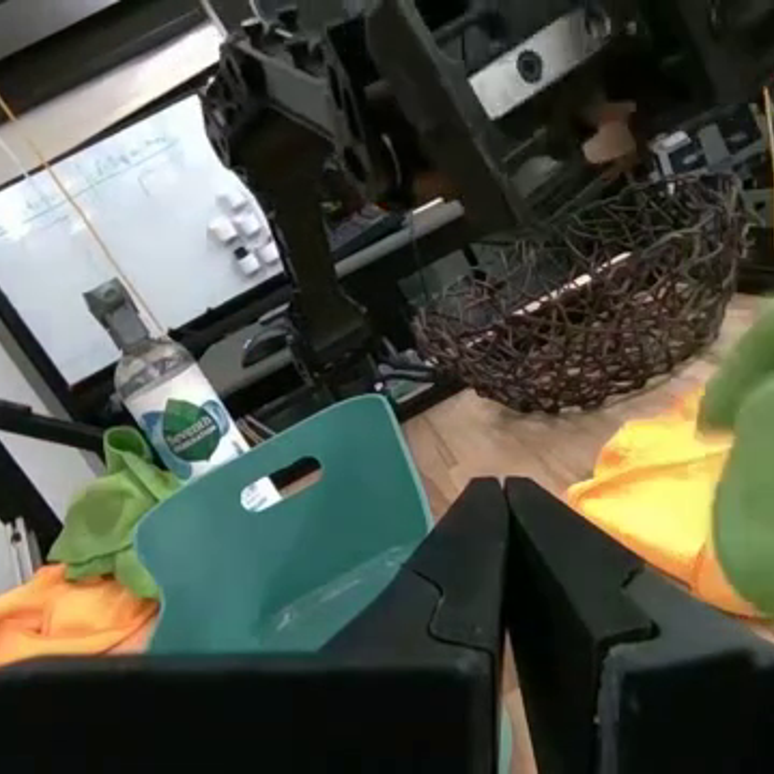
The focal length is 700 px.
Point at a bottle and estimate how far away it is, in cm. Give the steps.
Pixel: (168, 396)
Endpoints: (124, 399), (190, 356)
Span in the image = √((190 − 124)² + (399 − 356)²) = 79 px
Actual span ≈ 7.1 cm
Distance = focal length × actual span ÷ span in the image = 700 × 7.1 ÷ 79 = 62.9 cm
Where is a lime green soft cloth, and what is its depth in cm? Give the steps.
Pixel: (108, 508)
Endpoints: (104, 572), (138, 432)
Span in the image = √((138 − 104)² + (572 − 432)²) = 144 px
Actual span ≈ 13.1 cm
Distance = focal length × actual span ÷ span in the image = 700 × 13.1 ÷ 144 = 63.7 cm
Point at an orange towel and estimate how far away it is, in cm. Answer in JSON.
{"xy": [54, 615], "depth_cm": 62.6}
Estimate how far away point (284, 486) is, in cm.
50.1
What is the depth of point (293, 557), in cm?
50.2
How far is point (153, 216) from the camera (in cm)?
344.3
